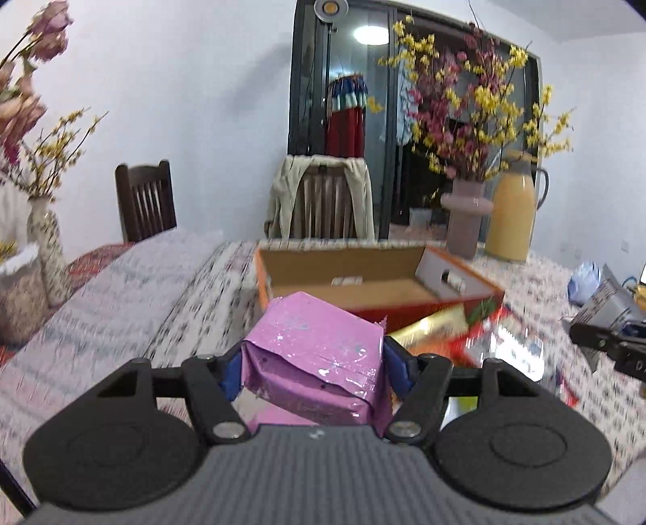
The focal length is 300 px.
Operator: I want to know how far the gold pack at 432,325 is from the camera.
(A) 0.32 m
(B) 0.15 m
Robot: (A) 0.32 m
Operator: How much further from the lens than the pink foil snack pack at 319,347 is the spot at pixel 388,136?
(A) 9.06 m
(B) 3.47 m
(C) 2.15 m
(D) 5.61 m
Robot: (C) 2.15 m
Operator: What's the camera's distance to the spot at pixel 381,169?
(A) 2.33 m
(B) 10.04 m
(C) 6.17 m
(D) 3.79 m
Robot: (A) 2.33 m
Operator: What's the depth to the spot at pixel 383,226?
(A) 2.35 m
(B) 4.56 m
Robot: (A) 2.35 m
